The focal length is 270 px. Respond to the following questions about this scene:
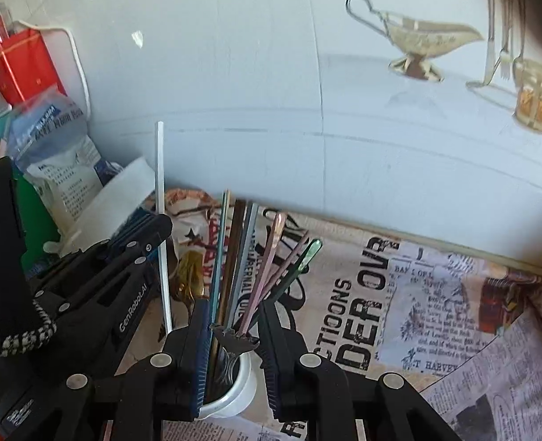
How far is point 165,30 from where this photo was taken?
245 millimetres

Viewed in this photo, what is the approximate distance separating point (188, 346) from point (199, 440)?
0.25 m

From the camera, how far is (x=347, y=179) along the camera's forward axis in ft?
1.07

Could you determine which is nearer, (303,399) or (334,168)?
(303,399)

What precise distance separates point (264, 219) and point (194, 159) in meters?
0.14

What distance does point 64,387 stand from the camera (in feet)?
0.17

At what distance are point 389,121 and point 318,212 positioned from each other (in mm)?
165

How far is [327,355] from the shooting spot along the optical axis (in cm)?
28.7

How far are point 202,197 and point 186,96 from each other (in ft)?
0.53

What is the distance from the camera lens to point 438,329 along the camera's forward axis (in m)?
0.28

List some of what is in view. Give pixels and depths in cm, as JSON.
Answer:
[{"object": "tiled wall", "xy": [239, 81], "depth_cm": 27.9}, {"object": "cup", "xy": [234, 392], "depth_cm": 18.9}]

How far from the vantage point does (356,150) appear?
29.4 centimetres

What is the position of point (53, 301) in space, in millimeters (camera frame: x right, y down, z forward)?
(-113, 41, 106)

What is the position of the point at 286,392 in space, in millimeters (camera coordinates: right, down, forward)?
(6, 49, 68)

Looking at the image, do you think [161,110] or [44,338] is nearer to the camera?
[44,338]

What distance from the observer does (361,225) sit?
0.36 meters

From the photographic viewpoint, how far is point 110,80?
0.32 meters

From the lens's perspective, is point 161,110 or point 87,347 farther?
point 161,110
